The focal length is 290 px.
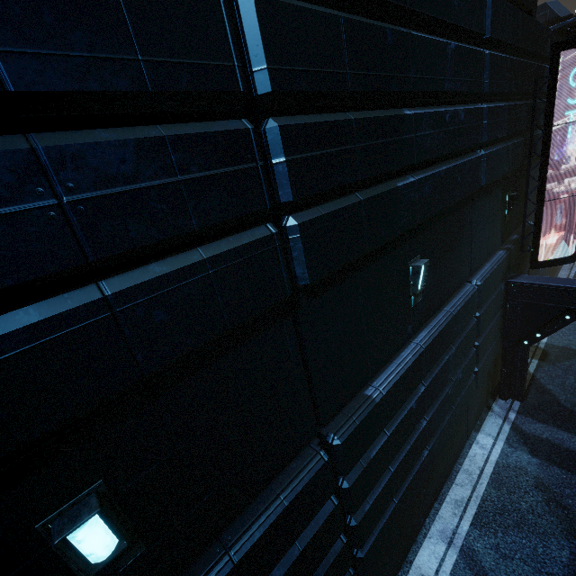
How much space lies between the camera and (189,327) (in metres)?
2.37

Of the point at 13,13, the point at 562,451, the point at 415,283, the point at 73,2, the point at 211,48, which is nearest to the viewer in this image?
the point at 13,13

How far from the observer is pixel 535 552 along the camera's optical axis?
695cm

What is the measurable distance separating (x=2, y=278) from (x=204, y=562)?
11.2ft

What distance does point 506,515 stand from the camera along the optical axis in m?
7.71

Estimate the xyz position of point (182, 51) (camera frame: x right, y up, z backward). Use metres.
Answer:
(-0.75, 1.67, -2.04)

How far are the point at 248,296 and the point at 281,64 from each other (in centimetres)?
212

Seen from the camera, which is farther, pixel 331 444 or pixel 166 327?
pixel 331 444

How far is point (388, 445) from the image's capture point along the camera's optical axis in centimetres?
518

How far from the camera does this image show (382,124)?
12.3 feet

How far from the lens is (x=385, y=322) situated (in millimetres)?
4930

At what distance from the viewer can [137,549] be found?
2553 mm

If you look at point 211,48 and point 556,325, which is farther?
point 556,325

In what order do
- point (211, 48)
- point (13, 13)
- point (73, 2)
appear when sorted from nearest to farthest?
1. point (13, 13)
2. point (73, 2)
3. point (211, 48)

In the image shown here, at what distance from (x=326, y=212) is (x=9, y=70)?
2.59 meters

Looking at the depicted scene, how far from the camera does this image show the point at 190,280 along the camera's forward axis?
7.59 feet

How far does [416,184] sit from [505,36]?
4.94 metres

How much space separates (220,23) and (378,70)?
2197mm

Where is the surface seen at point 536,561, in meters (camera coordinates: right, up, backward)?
(5.87, -6.45, -6.80)

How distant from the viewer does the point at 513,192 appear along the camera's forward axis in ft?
30.2

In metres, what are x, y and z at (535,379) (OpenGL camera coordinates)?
(9.89, -3.66, -11.53)

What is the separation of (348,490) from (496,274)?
7.38 metres
